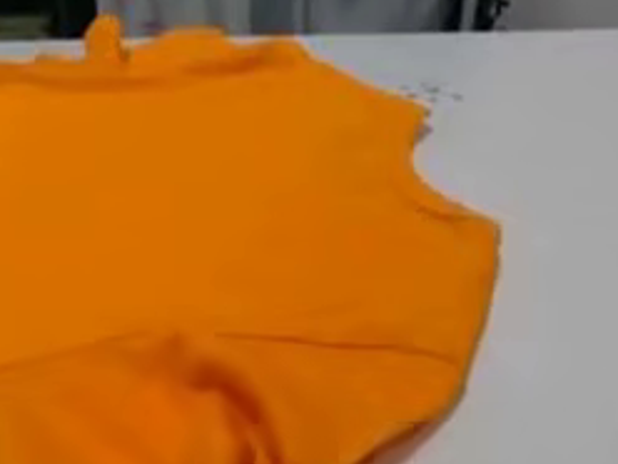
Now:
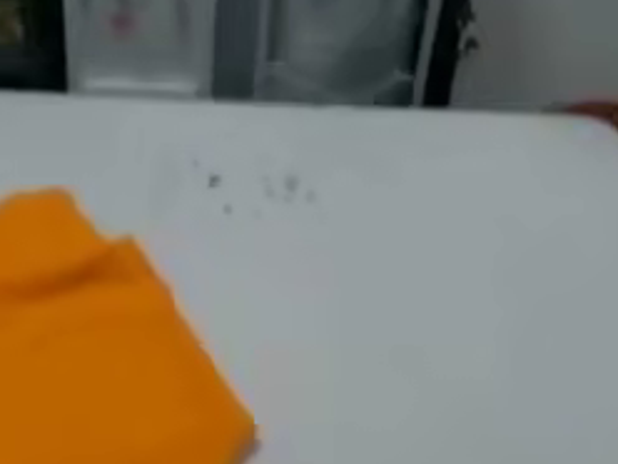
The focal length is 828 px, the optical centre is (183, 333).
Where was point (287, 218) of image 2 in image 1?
[443, 118]
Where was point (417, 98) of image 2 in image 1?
hidden
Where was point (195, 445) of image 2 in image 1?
[444, 305]
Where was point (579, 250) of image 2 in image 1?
out of view
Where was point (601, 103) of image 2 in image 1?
out of view
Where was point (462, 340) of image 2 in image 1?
out of view
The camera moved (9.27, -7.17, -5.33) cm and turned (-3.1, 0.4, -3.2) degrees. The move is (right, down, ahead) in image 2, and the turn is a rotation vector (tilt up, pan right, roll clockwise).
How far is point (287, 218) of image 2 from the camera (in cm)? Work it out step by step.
Same point in image 1: (443, 118)
Lens distortion: small
Without the rotation = (443, 118) rotated by (3.1, -0.4, 3.2) degrees = (454, 85)
Shift in x = 454 - 287 = 167 px
Pixels from centre = 454 - 183 = 271 px
Depth = (focal length * move right - pixels from centre * move ahead) / shift = (828 * 9.27 - 271 * (-5.33)) / 167 = (7675.56 - (-1444.43)) / 167 = 9119.99 / 167 = 54.6 cm
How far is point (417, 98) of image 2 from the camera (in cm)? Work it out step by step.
Same point in image 1: hidden, so can't triangulate
Estimated depth ≈ 167.7 cm
